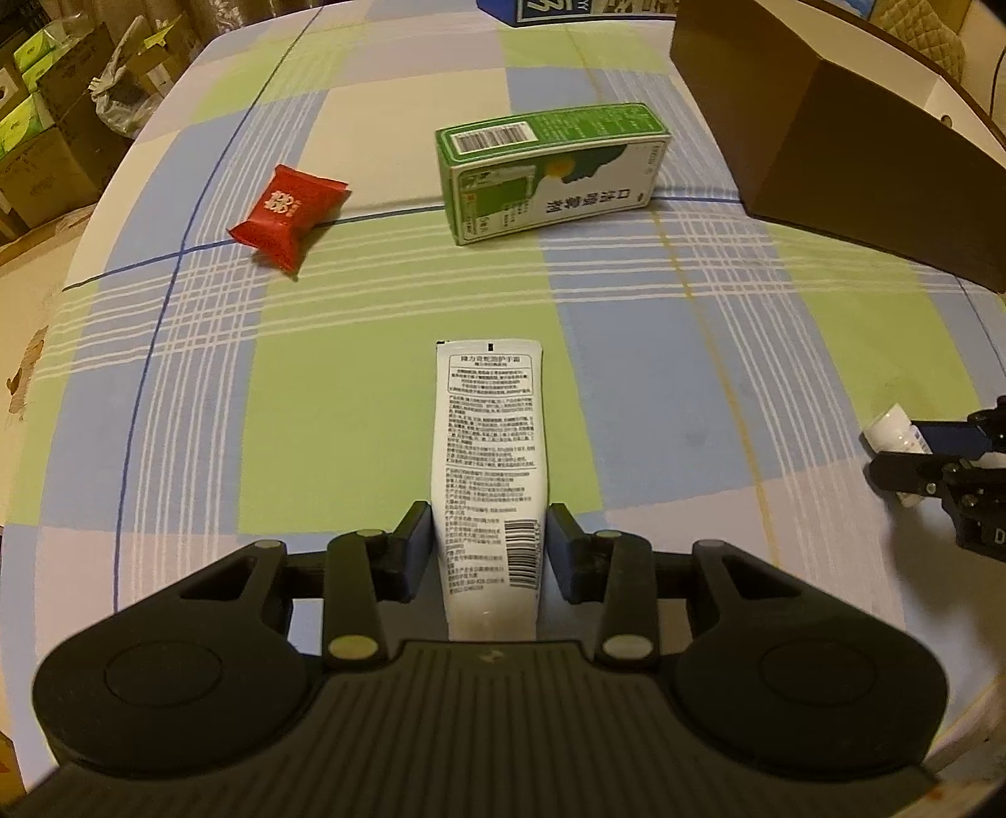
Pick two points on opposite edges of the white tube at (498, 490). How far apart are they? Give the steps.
Physical span: about 4.1 cm
Edge pixels: (431, 490), (547, 490)
Span in pixels = 547 - 431 = 116 px
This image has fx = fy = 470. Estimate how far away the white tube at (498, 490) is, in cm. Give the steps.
Depth = focal length * physical span / span in pixels = 470 * 4.1 / 116 = 16.6 cm
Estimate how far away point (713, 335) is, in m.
0.211
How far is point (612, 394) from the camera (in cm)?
19.7
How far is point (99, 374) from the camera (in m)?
0.205
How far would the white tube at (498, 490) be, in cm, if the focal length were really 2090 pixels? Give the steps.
Depth = focal length * physical span / span in pixels = 2090 * 4.1 / 116 = 73.9 cm
